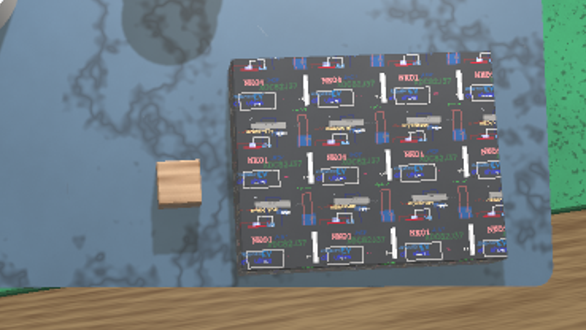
i need the depth for the spot at (x=335, y=122) Answer: Around 94.5 cm.
depth from camera for the box near (x=364, y=162) Answer: Around 94.3 cm.
Is distance camera to the cube near (x=178, y=184) smaller than 60 cm? Answer yes or no. Answer: No.
depth from camera for the spot at (x=254, y=291) Answer: Around 184.3 cm.
how far away is the spot at (x=429, y=308) from the camera in this shot Answer: Around 186.4 cm.
Need depth of the spot at (x=439, y=59) from the camera. Answer: Around 95.9 cm.
